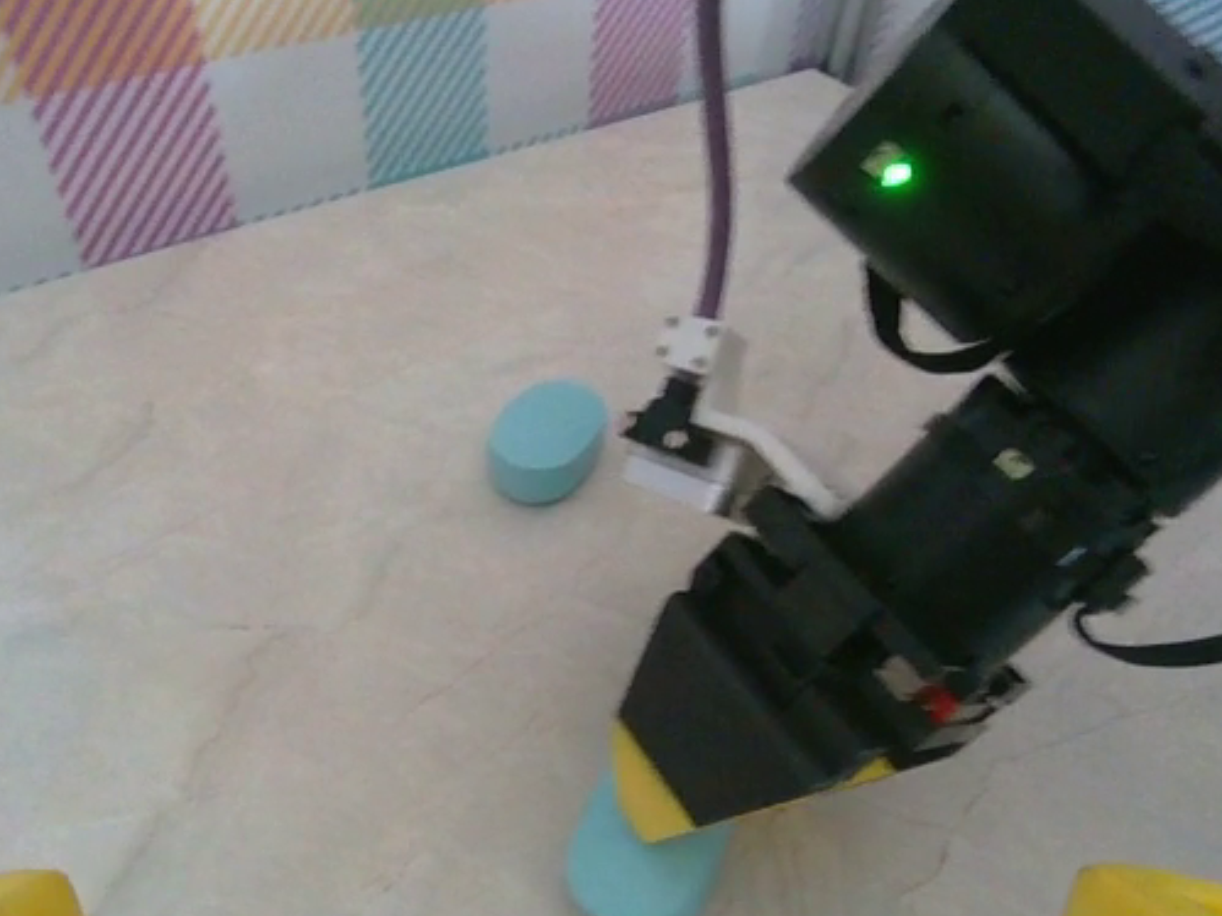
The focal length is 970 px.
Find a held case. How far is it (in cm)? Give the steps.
Location: (640, 882)
Edge pixels: (572, 838), (706, 899)
Size in pixels = √((706 − 572)² + (899 − 838)²) = 147 px
Real size ≈ 4.1 cm
Distance = focal length × real size / size in pixels = 970 × 4.1 / 147 = 27.1 cm
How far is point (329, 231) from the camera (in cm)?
53.4
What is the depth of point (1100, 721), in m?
0.350
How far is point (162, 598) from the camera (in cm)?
35.6
